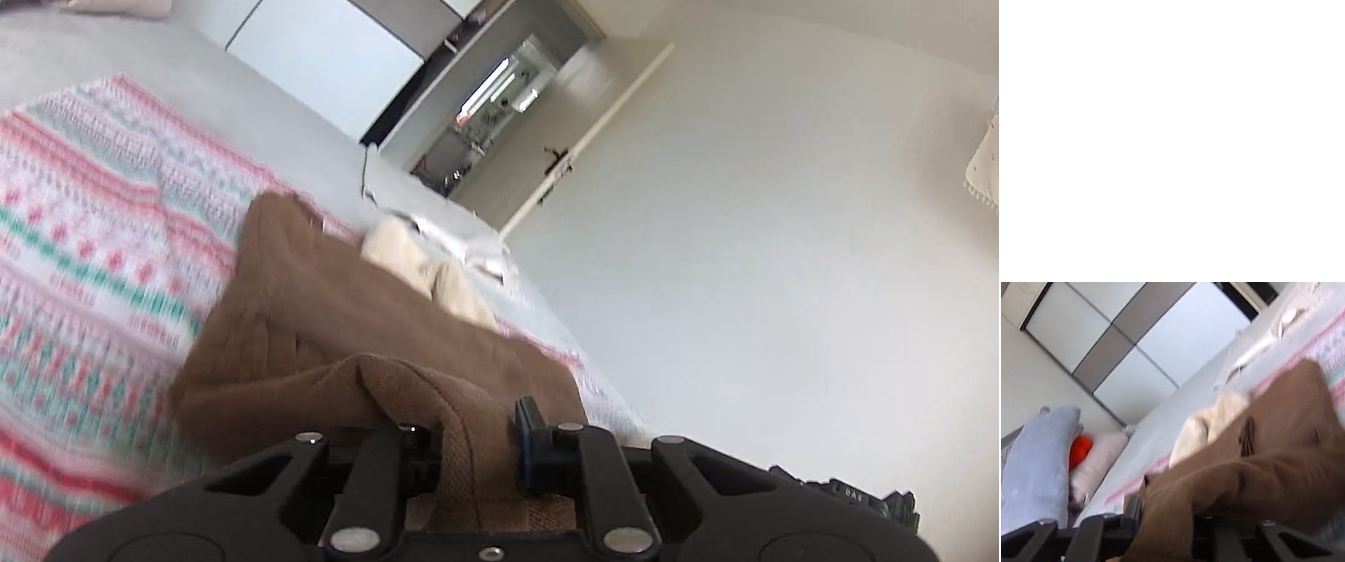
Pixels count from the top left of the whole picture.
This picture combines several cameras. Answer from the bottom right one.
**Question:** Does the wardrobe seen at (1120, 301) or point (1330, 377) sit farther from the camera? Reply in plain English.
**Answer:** Of the pair the wardrobe seen at (1120, 301) and point (1330, 377), the one farther out is the wardrobe seen at (1120, 301).

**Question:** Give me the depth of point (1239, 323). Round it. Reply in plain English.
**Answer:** In this image, the depth of point (1239, 323) is roughly 2.2 m.

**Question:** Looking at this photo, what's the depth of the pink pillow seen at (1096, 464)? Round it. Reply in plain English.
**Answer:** From the lens, the pink pillow seen at (1096, 464) is about 1.5 m away.

